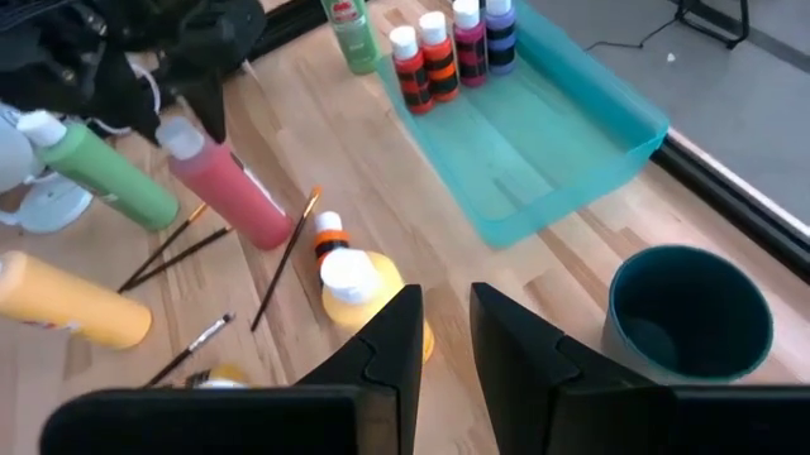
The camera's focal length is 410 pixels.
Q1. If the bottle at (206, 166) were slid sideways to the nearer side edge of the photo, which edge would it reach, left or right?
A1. Left.

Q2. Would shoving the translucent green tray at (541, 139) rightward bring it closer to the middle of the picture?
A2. No.

